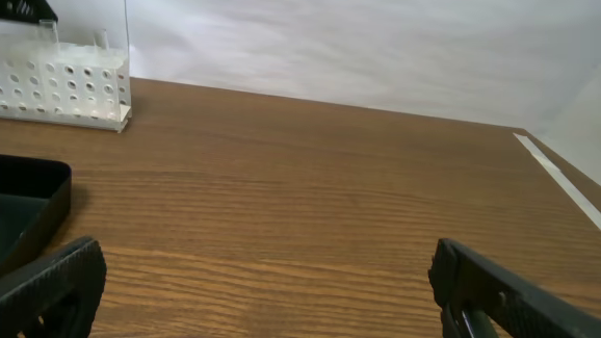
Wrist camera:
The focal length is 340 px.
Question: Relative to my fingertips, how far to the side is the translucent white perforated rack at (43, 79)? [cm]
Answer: left by 29.4 cm

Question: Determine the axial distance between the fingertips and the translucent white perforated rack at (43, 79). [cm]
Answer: 30.5 cm

